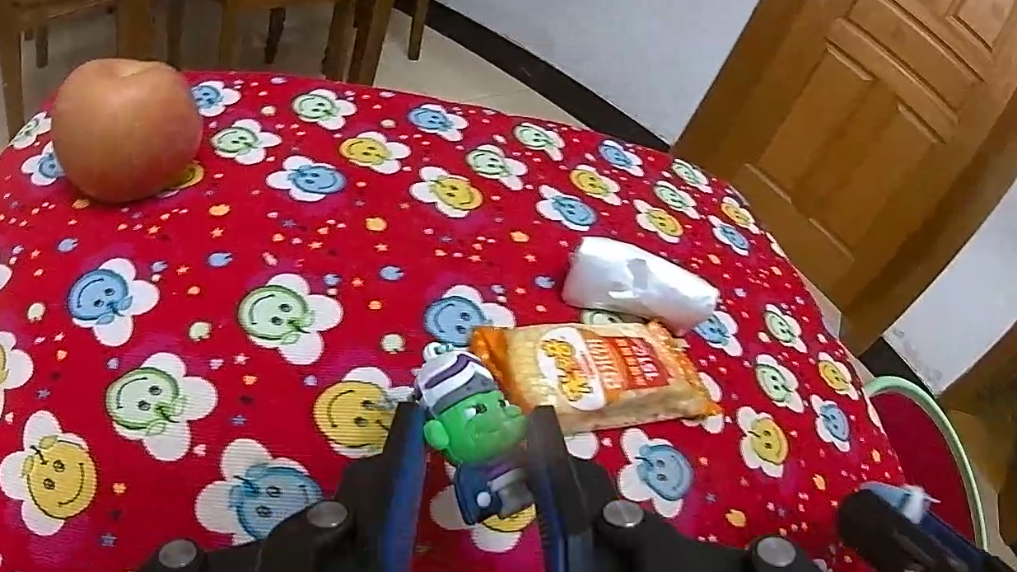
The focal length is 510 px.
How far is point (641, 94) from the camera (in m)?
1.603
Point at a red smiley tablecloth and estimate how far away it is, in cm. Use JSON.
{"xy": [226, 371], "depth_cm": 15.5}
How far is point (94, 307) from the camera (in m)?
0.149
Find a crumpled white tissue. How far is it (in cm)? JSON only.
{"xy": [637, 284], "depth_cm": 22.4}
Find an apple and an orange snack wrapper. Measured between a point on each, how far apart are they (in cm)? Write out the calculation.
Apple: pixel (128, 129), depth ≈ 16.6 cm
Orange snack wrapper: pixel (592, 375), depth ≈ 17.8 cm
Gap across the image ≈ 21.1 cm
Depth gap = 17.8 − 16.6 = 1.2 cm
Straight-line distance = √(gap across the image² + depth gap²) = √(21.1² + 1.2²) = 21.1 cm
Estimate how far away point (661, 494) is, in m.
0.176
